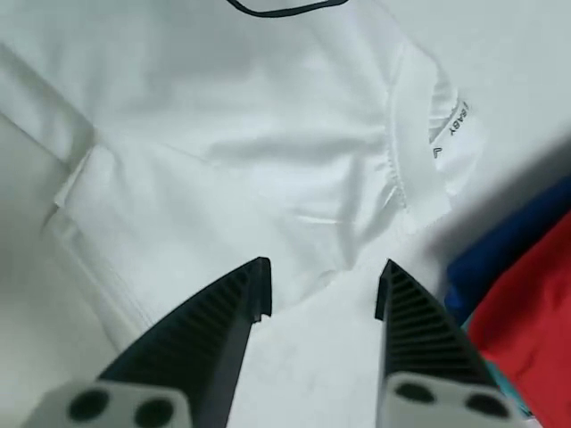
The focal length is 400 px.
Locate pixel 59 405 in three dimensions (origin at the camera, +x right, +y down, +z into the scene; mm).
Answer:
(-41, 33, 69)

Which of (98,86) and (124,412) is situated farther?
(98,86)

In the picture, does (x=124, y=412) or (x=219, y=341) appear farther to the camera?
(x=219, y=341)

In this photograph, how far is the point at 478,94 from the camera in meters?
0.216

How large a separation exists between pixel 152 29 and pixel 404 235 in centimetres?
16.7

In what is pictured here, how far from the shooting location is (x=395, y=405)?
0.071 meters

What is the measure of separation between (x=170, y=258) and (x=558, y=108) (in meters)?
0.227

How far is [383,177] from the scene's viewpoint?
0.716 ft

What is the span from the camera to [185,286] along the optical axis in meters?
0.216

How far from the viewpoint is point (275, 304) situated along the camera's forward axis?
22.4cm

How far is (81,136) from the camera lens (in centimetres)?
19.7

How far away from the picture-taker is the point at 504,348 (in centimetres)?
18.2

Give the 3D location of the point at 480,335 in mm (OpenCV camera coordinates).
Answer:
(88, 57, 191)

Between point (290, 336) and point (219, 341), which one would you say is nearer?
point (219, 341)

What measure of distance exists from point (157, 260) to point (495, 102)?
7.86 inches

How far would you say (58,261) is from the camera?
0.206 meters

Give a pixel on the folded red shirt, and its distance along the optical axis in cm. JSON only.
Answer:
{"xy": [526, 334], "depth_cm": 18.0}

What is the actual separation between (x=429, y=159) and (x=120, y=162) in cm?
16.1
